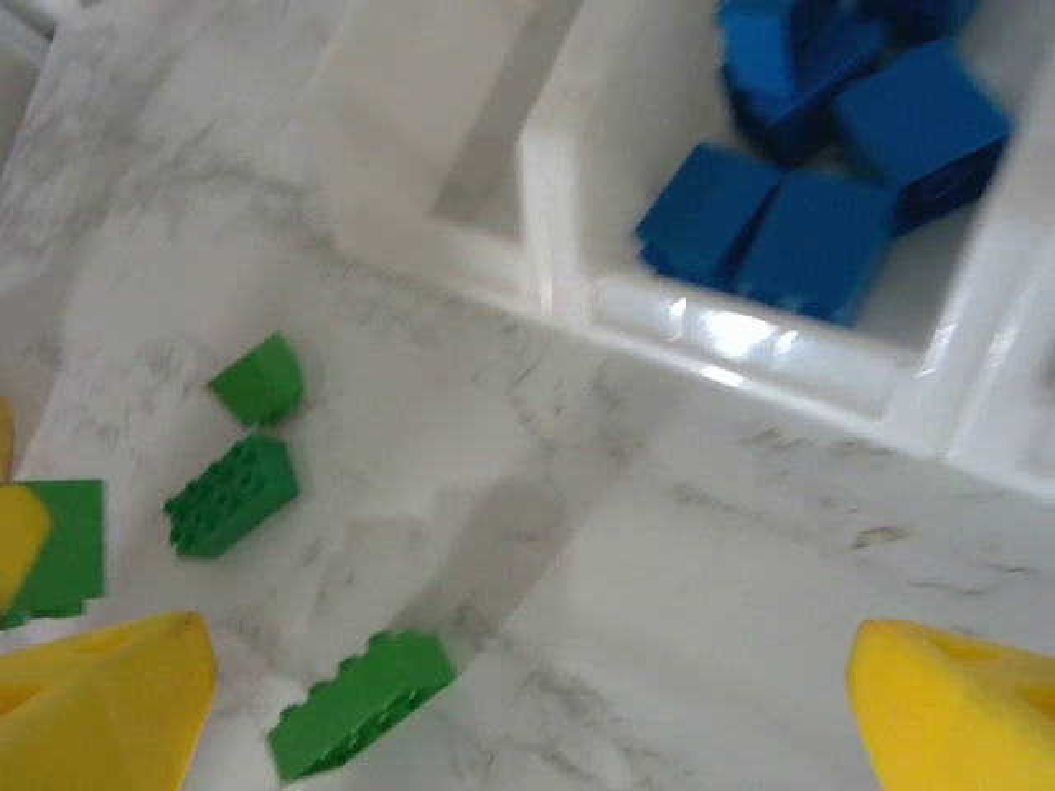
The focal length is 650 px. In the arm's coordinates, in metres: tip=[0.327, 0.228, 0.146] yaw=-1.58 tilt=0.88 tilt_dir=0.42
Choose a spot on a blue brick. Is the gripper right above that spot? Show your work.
Blue brick: at (701, 221)
Going straight down, the gripper lands at: (723, 643)
Gap right in the image ≈ 0.015 m (measured parallel to the ground, though from here the point appears left of the landing spot)
Gap up in the image ≈ 0.127 m
Image right, in the arm's axes = (cos(yaw), sin(yaw)) = (cos(-1.58), sin(-1.58)) = (-0.009, -1.000)
Image up, in the arm's axes = (-sin(yaw), cos(yaw)) = (1.000, -0.009)
Move = gap right × image right + gap up × image up = 0.015 × (-0.009, -1.000) + 0.127 × (1.000, -0.009) = (0.127, -0.016) m
Goal = tip + move = (0.327, 0.228) + (0.127, -0.016) = (0.454, 0.212) m
Length of the move = √(0.127² + (-0.016)²) = 0.128 m
Lined up (within 0.02 m)? 0.128 ≥ 0.02, so no
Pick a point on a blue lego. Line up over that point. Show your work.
Blue lego: at (917, 122)
Going straight down, the gripper lands at: (723, 643)
Gap right in the image ≈ 0.078 m
Gap up in the image ≈ 0.140 m
Image right, in the arm's axes = (cos(yaw), sin(yaw)) = (cos(-1.58), sin(-1.58)) = (-0.009, -1.000)
Image up, in the arm's axes = (-sin(yaw), cos(yaw)) = (1.000, -0.009)
Move = gap right × image right + gap up × image up = 0.078 × (-0.009, -1.000) + 0.140 × (1.000, -0.009) = (0.139, -0.079) m
Goal = tip + move = (0.327, 0.228) + (0.139, -0.079) = (0.466, 0.149) m
Length of the move = √(0.139² + (-0.079)²) = 0.160 m
Lined up already (within 0.02 m)? 0.160 ≥ 0.02, so no
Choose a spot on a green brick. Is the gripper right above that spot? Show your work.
Green brick: at (261, 388)
Going straight down, the gripper lands at: (723, 643)
Gap right in the image ≈ -0.195 m
Gap up in the image ≈ 0.112 m
Image right, in the arm's axes = (cos(yaw), sin(yaw)) = (cos(-1.58), sin(-1.58)) = (-0.009, -1.000)
Image up, in the arm's axes = (-sin(yaw), cos(yaw)) = (1.000, -0.009)
Move = gap right × image right + gap up × image up = -0.195 × (-0.009, -1.000) + 0.112 × (1.000, -0.009) = (0.114, 0.194) m
Goal = tip + move = (0.327, 0.228) + (0.114, 0.194) = (0.441, 0.422) m
Length of the move = √(0.114² + 0.194²) = 0.225 m
Lined up (within 0.02 m)? 0.225 ≥ 0.02, so no
